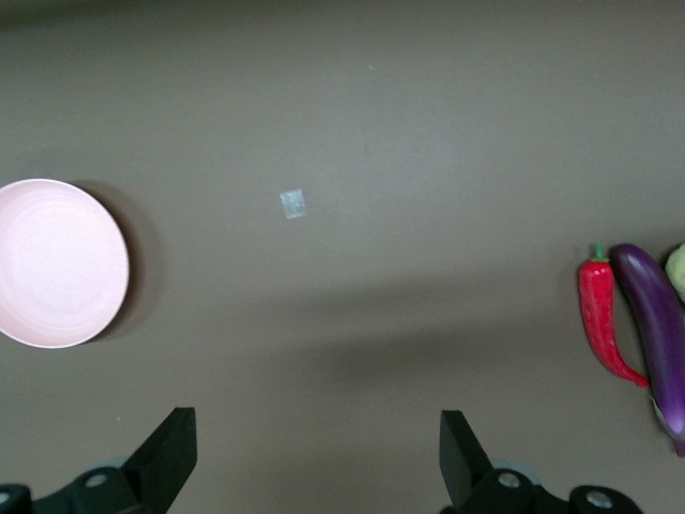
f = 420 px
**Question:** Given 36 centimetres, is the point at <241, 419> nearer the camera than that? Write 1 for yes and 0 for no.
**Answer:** 0

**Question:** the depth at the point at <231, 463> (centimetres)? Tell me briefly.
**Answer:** Measured from the camera, the point at <231, 463> is 51.6 centimetres away.

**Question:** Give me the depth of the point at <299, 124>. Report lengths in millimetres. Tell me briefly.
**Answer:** The point at <299, 124> sits 470 millimetres from the camera.

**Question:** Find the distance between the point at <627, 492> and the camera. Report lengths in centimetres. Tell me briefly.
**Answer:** Along the camera's viewing axis, the point at <627, 492> is 48.5 centimetres out.

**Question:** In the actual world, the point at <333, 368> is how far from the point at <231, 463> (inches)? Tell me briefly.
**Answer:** From the point at <333, 368> to the point at <231, 463> it is 7.1 inches.

